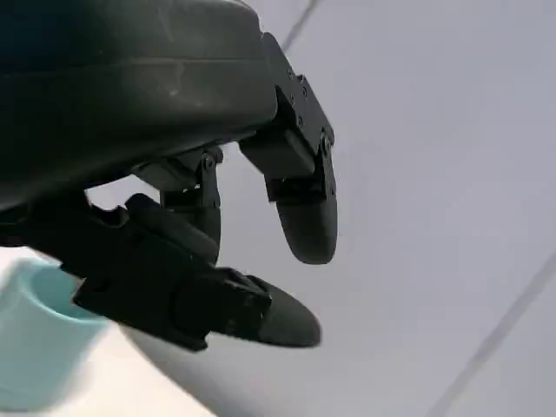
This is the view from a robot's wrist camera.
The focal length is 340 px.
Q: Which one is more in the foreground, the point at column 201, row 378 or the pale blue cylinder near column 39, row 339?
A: pale blue cylinder near column 39, row 339
